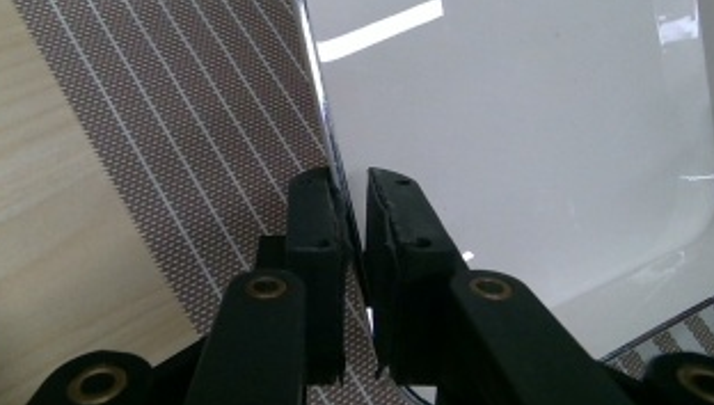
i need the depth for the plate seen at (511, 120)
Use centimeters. 14.5
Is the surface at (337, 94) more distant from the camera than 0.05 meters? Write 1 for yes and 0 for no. 1
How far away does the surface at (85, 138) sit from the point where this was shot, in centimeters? 16.3
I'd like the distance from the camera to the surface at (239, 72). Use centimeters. 19.6
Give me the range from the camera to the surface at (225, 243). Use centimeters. 17.1
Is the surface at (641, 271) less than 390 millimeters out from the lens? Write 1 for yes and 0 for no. 1
